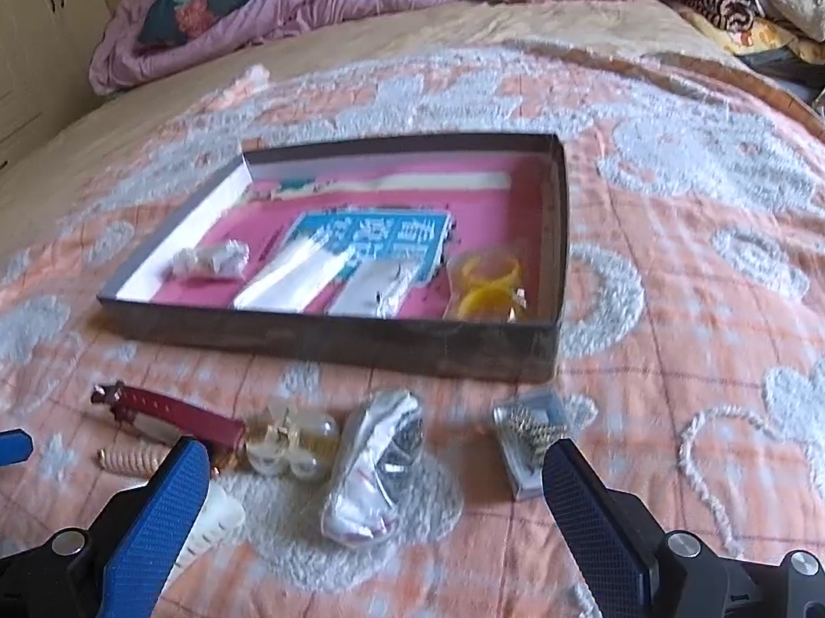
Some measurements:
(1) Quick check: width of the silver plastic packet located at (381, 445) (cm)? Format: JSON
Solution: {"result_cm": 3.3}
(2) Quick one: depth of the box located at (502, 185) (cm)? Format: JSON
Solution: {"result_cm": 36.7}
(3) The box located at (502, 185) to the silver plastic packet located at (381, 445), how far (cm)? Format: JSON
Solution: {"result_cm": 25.4}
